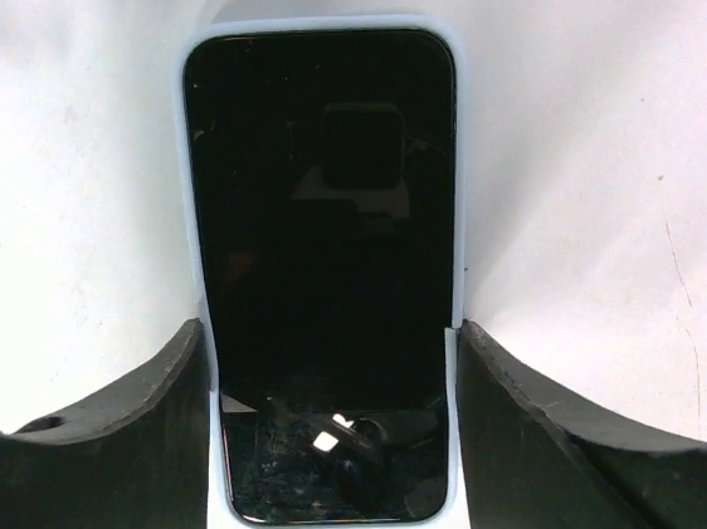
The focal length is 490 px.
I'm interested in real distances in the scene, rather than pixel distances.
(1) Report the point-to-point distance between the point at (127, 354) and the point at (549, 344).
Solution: 13.5 cm
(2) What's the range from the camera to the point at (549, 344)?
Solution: 15.7 cm
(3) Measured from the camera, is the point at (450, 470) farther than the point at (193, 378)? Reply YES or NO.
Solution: YES
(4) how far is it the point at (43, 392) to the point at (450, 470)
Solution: 13.6 cm
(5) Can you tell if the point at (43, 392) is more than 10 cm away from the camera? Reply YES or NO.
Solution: YES
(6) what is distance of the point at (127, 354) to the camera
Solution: 15.5 cm
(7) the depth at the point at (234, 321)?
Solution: 14.6 cm
